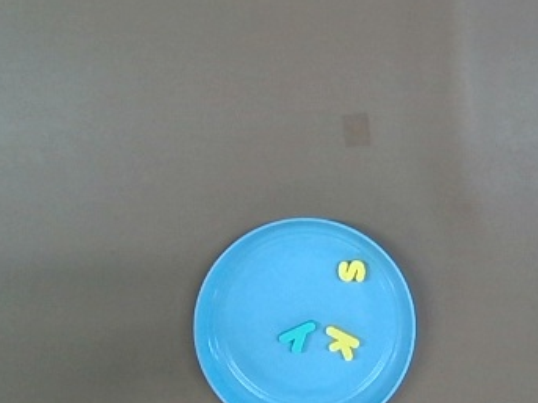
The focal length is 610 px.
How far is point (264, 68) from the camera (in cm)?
56.3
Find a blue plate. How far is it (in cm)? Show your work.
Location: (261, 303)
Endpoints: (193, 327), (416, 327)
Apparent span = 416 - 193 = 223 px
Real span ~ 20.0 cm
Depth = focal length * real span / apparent span = 610 * 20.0 / 223 = 54.7 cm
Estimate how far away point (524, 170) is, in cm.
56.7
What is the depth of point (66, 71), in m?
0.56
